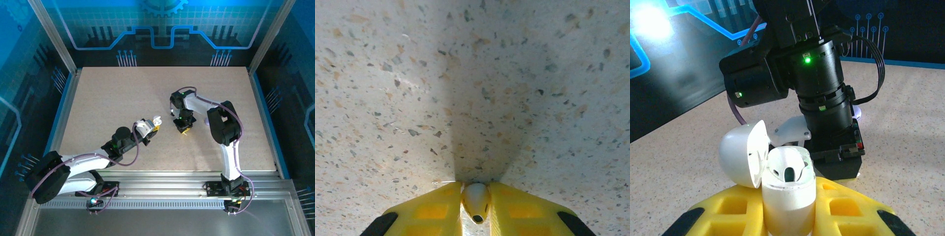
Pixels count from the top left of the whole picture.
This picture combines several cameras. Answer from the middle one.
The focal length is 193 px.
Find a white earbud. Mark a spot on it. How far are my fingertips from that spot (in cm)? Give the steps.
Where the fingertips would meet: at (476, 191), depth ~ 9.3 cm
White earbud: at (476, 199), depth ~ 8.2 cm
Ahead = object depth - fingertip depth = 8.2 - 9.3 = -1.1 cm
Right of the fingertips ~ 0.0 cm
Down from the fingertips ~ -0.1 cm
Distance = sqrt(ahead**2 + right**2 + down**2) = sqrt((-1.1)**2 + 0.0**2 + (-0.1)**2) = 1.1 cm
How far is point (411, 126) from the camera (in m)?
0.074
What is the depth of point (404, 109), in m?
0.070
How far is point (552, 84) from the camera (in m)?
0.060
